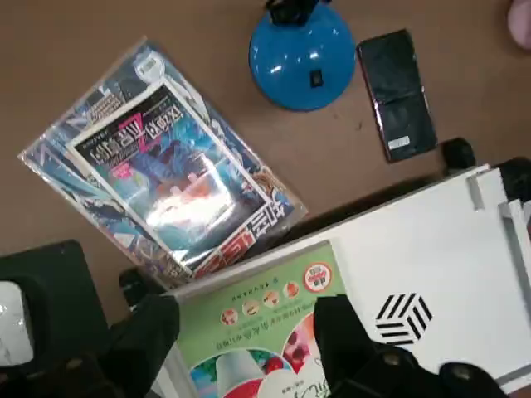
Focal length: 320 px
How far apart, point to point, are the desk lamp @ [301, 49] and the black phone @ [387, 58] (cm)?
It's about 11.8 cm.
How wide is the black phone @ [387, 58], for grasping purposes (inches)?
It's about 2.9 in across.
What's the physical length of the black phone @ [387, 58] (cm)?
Around 16.6 cm long.
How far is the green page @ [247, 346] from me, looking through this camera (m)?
The green page @ [247, 346] sits about 0.311 m away.
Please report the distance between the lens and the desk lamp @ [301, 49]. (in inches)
I'd estimate 16.4 in.
